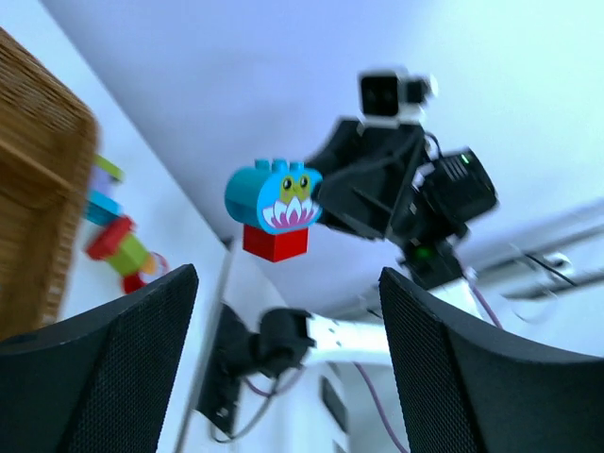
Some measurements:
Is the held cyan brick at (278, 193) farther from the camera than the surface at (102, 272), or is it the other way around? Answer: The surface at (102, 272).
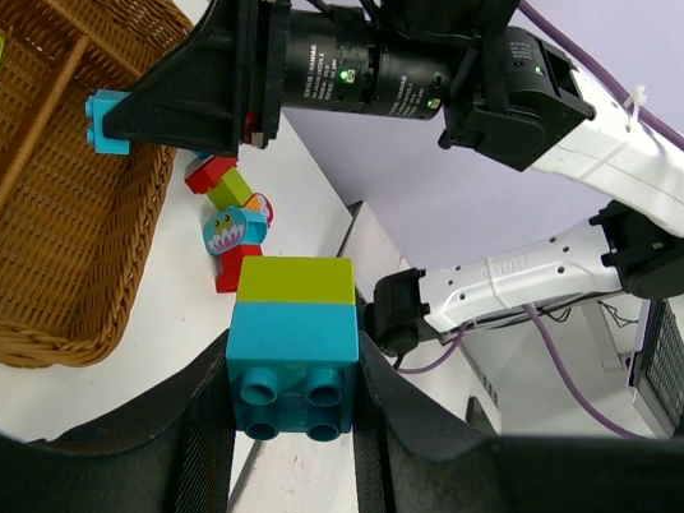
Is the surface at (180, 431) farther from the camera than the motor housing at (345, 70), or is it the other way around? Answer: The motor housing at (345, 70).
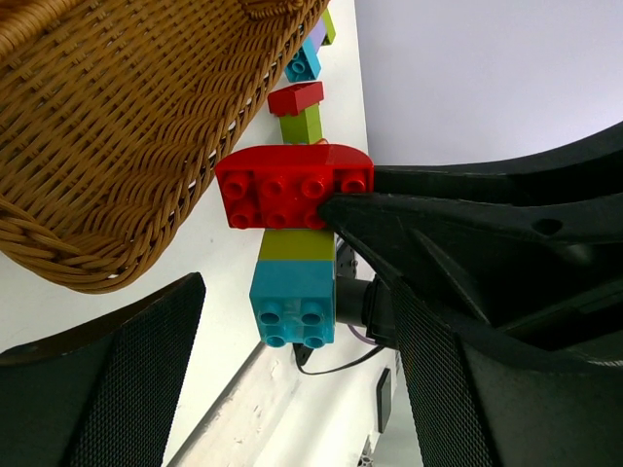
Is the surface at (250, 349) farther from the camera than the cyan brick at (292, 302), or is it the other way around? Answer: The surface at (250, 349).
